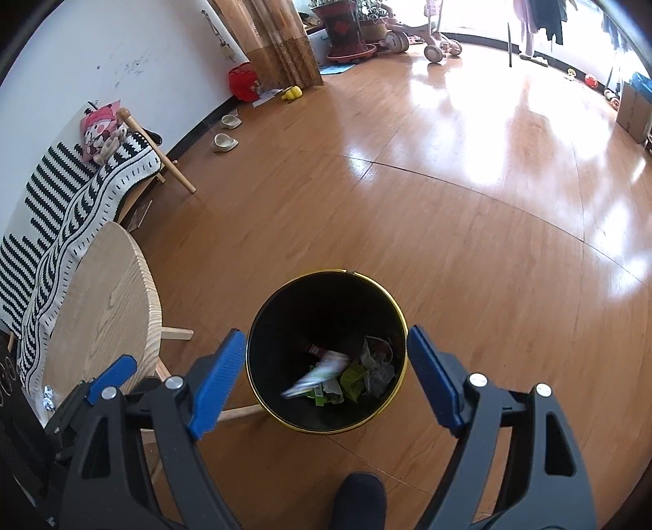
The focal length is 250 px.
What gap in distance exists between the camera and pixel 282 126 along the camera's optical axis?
47.84 inches

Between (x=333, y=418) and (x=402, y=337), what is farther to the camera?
(x=333, y=418)

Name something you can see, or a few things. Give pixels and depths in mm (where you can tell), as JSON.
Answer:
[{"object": "round wooden table", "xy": [102, 302]}, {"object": "gold-rimmed black bin", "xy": [401, 322], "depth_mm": 315}]

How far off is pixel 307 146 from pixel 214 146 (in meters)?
0.692

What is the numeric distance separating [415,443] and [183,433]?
0.543 m

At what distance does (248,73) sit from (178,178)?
119.2 cm

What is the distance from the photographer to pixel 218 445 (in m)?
0.522

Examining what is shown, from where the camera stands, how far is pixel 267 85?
5.157 ft

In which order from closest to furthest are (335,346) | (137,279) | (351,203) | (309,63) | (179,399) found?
(179,399) < (137,279) < (335,346) < (351,203) < (309,63)

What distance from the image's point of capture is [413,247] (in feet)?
2.103

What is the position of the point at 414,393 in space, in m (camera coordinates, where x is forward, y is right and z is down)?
(0.471, 0.190, 0.274)

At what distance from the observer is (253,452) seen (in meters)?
0.495

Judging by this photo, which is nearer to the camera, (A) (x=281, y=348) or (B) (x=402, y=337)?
(B) (x=402, y=337)

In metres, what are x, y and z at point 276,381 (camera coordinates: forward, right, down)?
(0.400, -0.088, 0.201)

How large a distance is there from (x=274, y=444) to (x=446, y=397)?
605 mm

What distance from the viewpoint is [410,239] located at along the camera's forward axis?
25.74 inches

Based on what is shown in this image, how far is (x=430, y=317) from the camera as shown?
542mm

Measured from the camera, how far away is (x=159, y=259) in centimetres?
100.8
